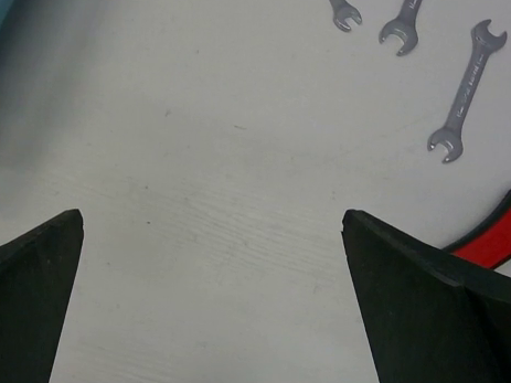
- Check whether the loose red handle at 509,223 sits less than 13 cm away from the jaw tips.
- No.
